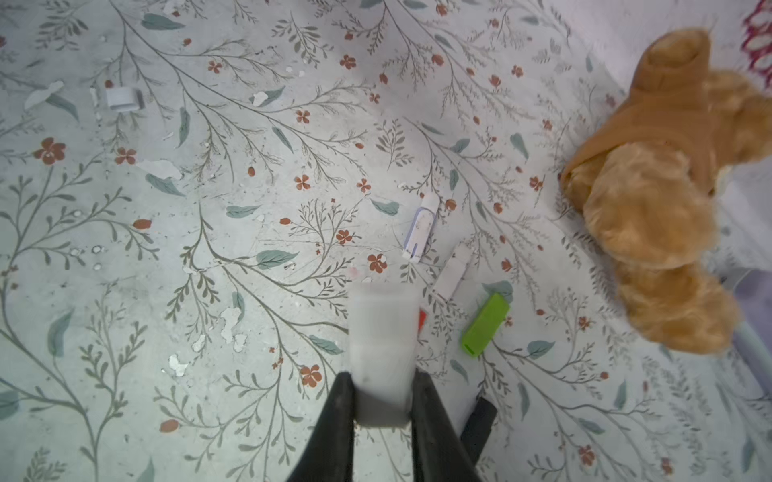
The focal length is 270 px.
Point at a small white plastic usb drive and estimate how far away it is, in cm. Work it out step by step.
Location: (419, 231)
Edges: (409, 260), (434, 192)
Size in pixels = √((434 - 409)² + (260 - 192)²) = 72 px
True size ≈ 6.9 cm
Distance = focal length × true size / size in pixels = 270 × 6.9 / 72 = 25.9 cm
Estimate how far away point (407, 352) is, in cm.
8.9
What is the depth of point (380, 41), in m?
0.298
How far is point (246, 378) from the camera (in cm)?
19.3
